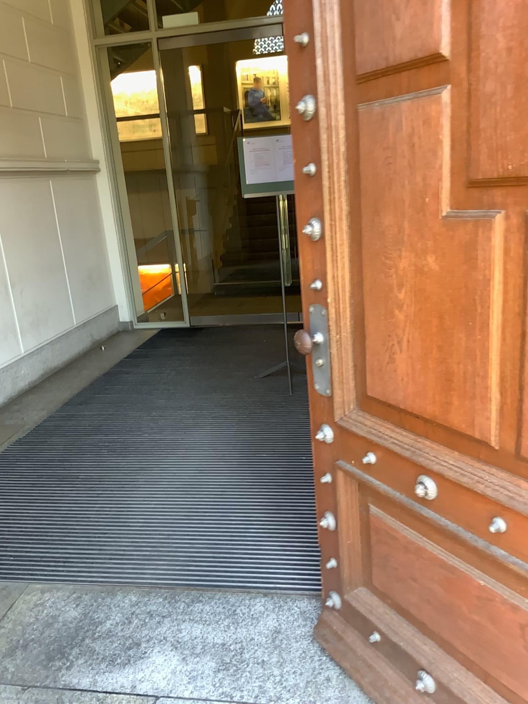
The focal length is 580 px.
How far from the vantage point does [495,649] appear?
1344 millimetres

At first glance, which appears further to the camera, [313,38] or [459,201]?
[313,38]

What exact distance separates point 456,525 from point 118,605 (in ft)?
4.67

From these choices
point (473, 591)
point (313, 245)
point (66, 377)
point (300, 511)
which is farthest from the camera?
point (66, 377)

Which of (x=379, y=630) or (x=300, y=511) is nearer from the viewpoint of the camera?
(x=379, y=630)

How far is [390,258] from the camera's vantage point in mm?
1358

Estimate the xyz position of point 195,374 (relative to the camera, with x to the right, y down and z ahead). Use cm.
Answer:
(-54, 24, 470)

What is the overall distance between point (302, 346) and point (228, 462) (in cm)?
173

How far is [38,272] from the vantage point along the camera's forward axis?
4.91m

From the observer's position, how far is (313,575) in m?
2.28

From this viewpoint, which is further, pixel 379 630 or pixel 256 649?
pixel 256 649

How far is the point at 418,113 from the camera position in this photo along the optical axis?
1.20 m

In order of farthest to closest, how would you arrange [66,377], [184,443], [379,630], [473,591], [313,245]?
[66,377], [184,443], [379,630], [313,245], [473,591]

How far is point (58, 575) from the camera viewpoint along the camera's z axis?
2.40 m

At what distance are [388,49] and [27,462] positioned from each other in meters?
3.10

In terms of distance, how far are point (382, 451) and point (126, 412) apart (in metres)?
2.84

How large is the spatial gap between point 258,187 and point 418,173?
3.06 metres

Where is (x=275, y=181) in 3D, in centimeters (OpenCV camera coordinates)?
(9, -116, 416)

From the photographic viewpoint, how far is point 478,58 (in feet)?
3.46

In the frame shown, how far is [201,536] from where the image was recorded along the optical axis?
102 inches

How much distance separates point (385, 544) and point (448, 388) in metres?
0.58

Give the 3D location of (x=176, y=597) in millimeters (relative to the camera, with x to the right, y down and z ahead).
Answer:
(-332, 965, 2227)

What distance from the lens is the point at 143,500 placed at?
2.93 m
